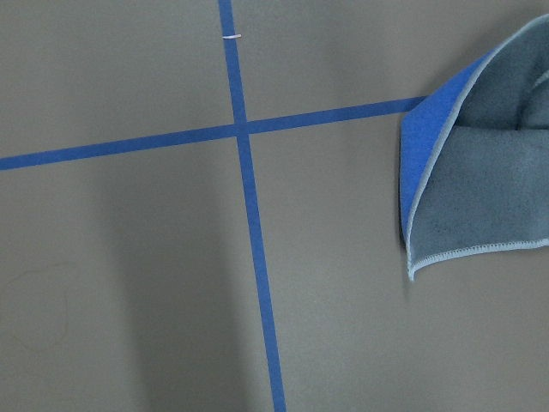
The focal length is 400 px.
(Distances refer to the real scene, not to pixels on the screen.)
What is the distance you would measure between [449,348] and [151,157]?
29.3 centimetres

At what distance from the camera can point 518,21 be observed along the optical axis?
0.307 m

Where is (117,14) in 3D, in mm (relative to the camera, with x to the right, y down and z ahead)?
(-127, -153, 318)

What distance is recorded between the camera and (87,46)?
0.321 metres

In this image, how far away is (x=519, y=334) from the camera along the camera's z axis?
325 millimetres

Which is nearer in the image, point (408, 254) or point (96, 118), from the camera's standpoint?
point (408, 254)

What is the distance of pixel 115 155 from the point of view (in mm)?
327

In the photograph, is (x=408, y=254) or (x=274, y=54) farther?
(x=274, y=54)

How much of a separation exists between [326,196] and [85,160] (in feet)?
0.660

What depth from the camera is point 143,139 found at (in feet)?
1.066

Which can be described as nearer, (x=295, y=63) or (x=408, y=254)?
(x=408, y=254)

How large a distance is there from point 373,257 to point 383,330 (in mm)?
63

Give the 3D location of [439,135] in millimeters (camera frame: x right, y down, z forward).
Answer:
(116, -49, 281)

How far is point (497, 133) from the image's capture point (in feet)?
0.945

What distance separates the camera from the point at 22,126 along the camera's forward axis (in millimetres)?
328

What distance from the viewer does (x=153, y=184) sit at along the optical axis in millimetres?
328

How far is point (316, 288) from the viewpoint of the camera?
1.080 ft

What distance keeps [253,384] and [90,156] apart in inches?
9.26

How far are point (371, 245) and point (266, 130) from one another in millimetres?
127

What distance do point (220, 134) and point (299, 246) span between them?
0.370 ft

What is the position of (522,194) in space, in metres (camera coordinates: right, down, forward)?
(0.182, -0.008, 0.291)
